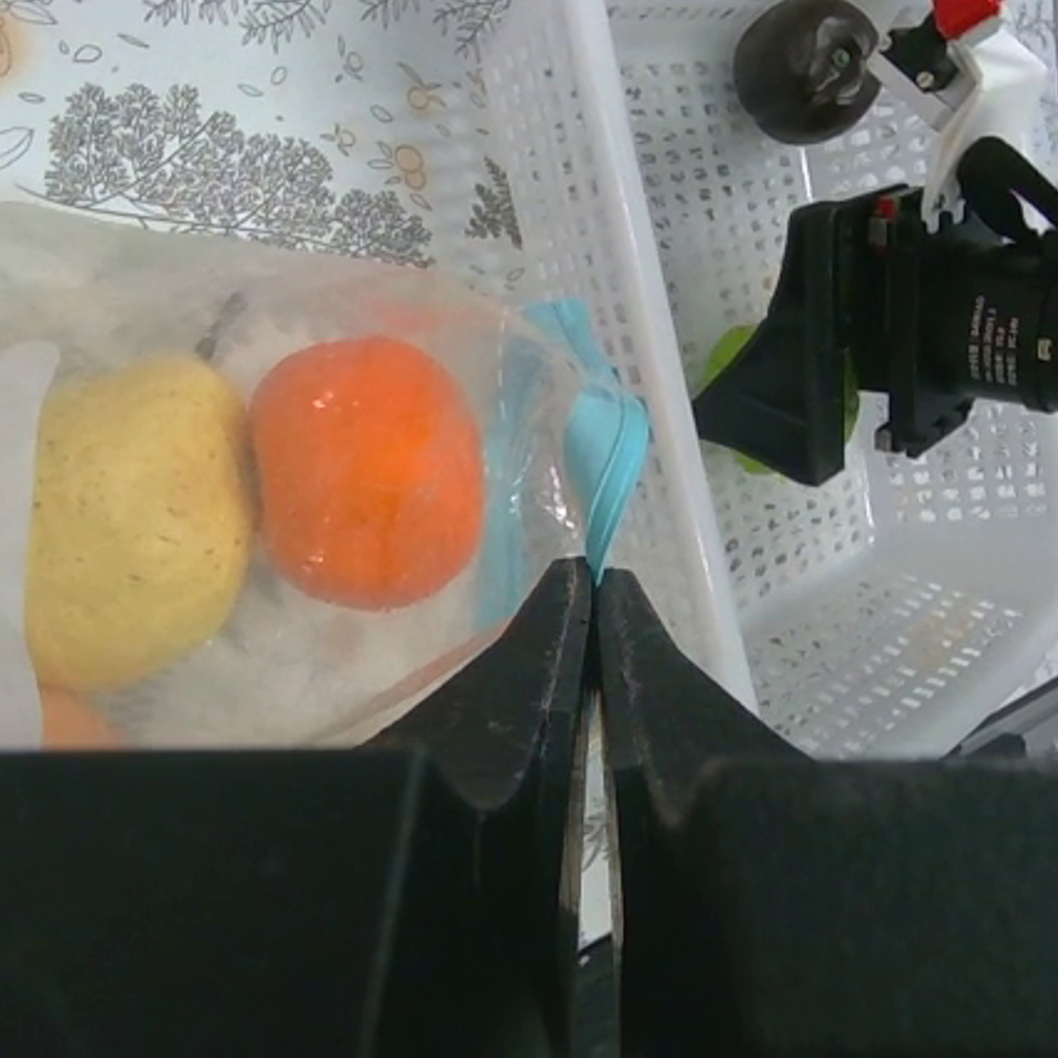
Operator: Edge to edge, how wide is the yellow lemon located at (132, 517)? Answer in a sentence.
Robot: Side to side, the width of the yellow lemon located at (132, 517) is about 49 mm.
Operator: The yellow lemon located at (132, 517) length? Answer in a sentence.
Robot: The longest visible dimension of the yellow lemon located at (132, 517) is 80 mm.
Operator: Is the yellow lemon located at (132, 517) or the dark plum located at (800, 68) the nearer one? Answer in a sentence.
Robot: Between the yellow lemon located at (132, 517) and the dark plum located at (800, 68), the one closer to the camera is the yellow lemon.
